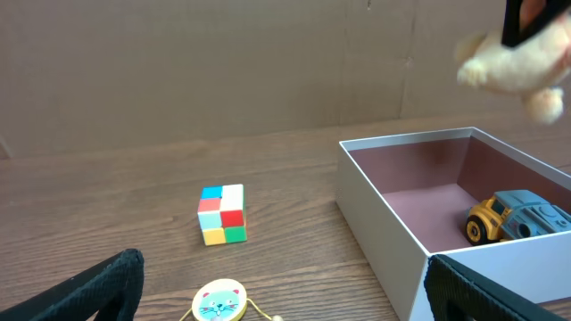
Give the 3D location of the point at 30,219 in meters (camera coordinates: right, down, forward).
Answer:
(-0.351, 0.080, 0.394)

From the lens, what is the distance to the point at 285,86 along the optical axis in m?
0.578

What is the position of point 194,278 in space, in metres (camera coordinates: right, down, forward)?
(-0.095, 0.122, 0.300)

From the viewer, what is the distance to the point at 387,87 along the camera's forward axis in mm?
620

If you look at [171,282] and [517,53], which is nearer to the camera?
[517,53]

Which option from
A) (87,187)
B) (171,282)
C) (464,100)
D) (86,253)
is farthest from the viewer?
(464,100)

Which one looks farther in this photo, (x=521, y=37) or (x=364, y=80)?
(x=364, y=80)

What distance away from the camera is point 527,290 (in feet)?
0.802

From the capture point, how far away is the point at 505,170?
342mm

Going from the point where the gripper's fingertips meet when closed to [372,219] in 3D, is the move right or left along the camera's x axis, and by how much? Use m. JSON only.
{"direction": "right", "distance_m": 0.085}

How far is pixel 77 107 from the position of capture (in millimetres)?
530

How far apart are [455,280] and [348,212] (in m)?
0.282

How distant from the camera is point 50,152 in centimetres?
56.1

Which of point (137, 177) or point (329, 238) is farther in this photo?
point (137, 177)

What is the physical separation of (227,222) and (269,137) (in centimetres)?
30.2

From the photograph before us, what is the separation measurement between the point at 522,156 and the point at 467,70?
0.466 ft

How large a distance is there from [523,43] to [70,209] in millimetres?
554

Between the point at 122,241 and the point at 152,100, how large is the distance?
295 millimetres

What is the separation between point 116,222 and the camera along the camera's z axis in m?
0.381

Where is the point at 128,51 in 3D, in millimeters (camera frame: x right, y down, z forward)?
(-276, -192, 501)

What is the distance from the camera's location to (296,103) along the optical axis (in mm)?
600

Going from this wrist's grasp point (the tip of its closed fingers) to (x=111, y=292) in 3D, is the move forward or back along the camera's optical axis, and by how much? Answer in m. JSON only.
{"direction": "back", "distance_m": 0.017}

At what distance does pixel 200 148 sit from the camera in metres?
0.565

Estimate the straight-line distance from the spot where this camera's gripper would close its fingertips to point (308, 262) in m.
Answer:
0.233

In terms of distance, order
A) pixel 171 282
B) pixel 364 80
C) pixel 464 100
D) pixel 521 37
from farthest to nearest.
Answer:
pixel 464 100, pixel 364 80, pixel 171 282, pixel 521 37

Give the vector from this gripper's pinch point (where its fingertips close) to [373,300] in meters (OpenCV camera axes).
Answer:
(0.083, 0.097, 0.176)

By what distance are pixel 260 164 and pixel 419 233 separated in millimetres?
271
